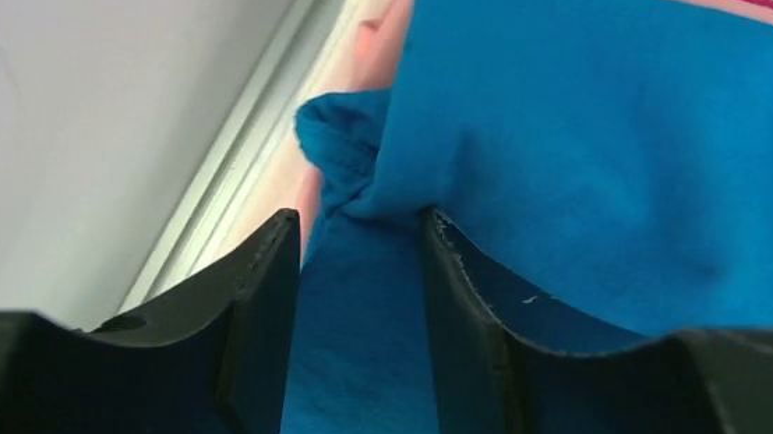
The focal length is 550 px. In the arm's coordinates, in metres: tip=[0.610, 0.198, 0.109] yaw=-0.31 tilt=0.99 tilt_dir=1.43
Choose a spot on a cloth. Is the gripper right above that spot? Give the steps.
Cloth: pixel (380, 39)
Spot straight below the gripper: (358, 221)
Error right in the picture ≈ 0.004 m
Error up in the picture ≈ 0.053 m
Picture right, in the arm's axes = (cos(yaw), sin(yaw)) = (cos(-0.31), sin(-0.31)) = (0.952, -0.305)
Picture up, in the arm's axes = (-sin(yaw), cos(yaw)) = (0.305, 0.952)
Move = error right · picture right + error up · picture up = 0.004 · (0.952, -0.305) + 0.053 · (0.305, 0.952) = (0.020, 0.049) m
Target = tip + move = (0.610, 0.198) + (0.020, 0.049) = (0.630, 0.247) m
Distance to move = √(0.020² + 0.049²) = 0.053 m
Lined up (within 0.02 m)? 0.053 ≥ 0.02, so no
